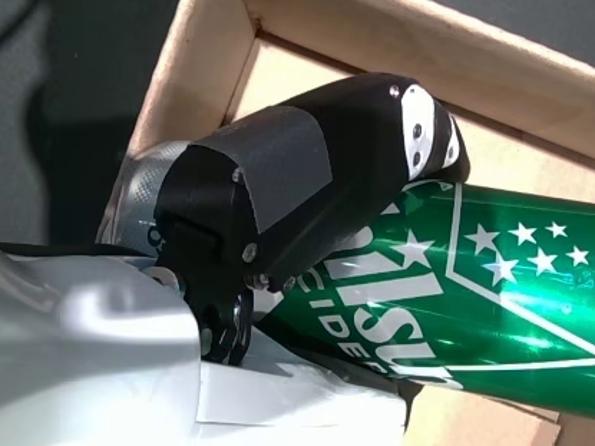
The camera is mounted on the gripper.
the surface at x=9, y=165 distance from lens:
26 centimeters.
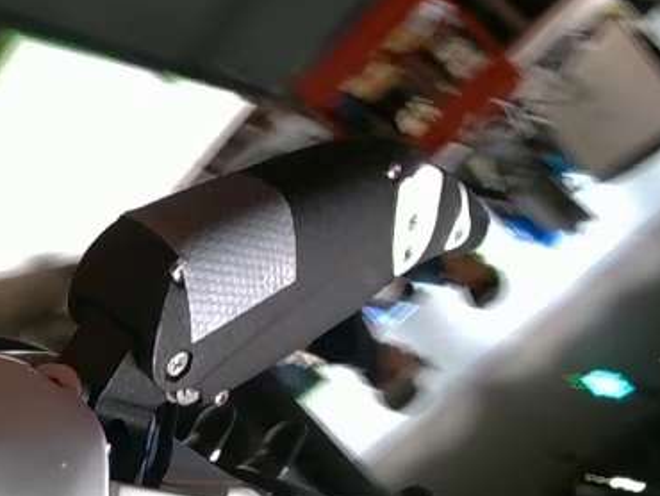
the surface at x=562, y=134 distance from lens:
220 centimeters.
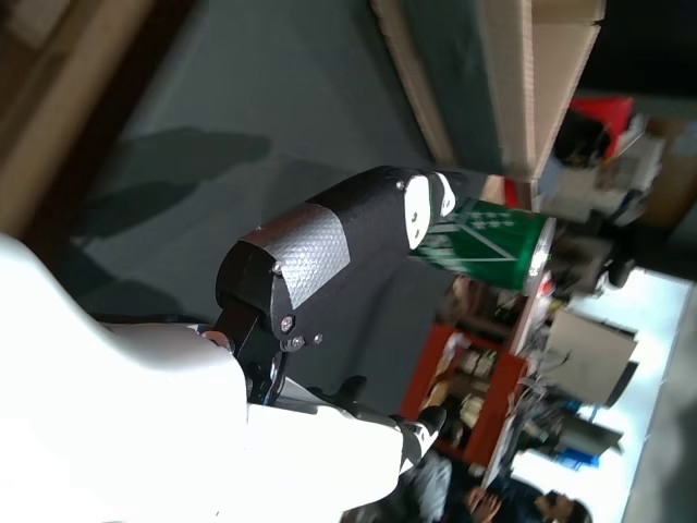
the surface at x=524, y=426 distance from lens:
172 centimeters.
